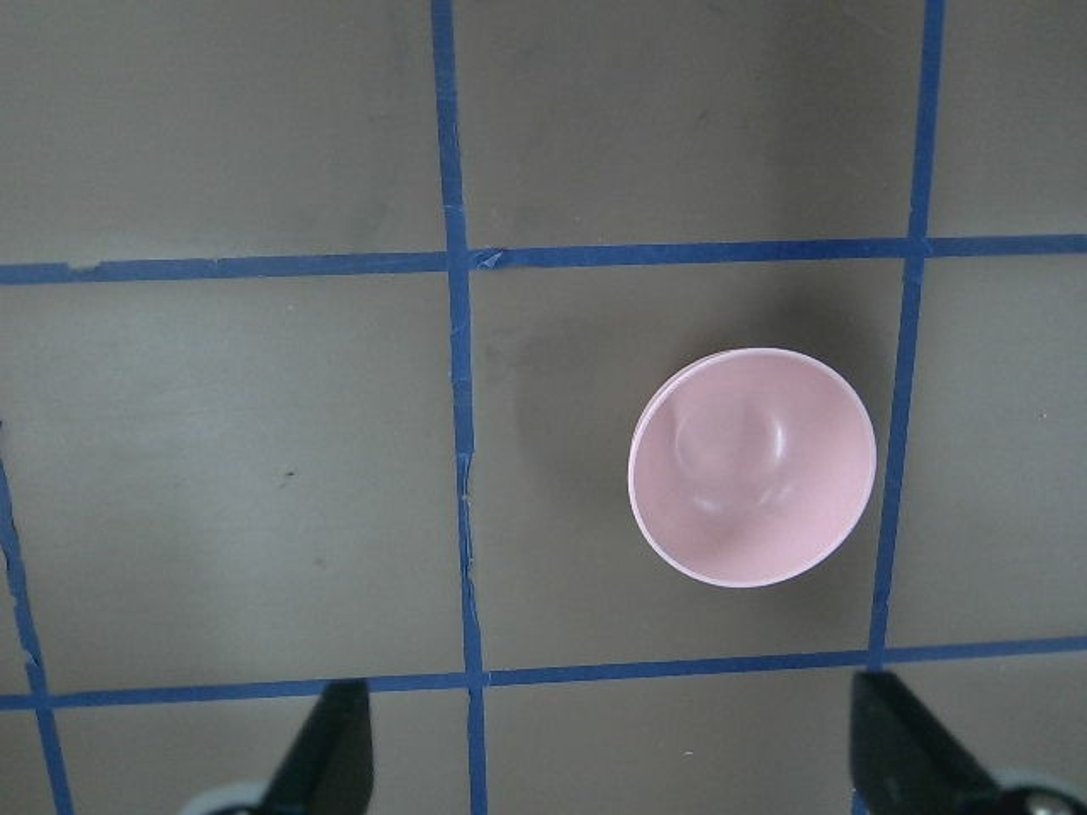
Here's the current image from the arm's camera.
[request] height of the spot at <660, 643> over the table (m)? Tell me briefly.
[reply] Its height is 0.000 m.
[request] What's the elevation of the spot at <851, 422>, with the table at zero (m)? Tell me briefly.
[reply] It's 0.047 m up.
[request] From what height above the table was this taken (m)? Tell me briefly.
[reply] It's 0.400 m up.
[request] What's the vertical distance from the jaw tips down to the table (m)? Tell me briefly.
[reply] The tips are 0.261 m up.
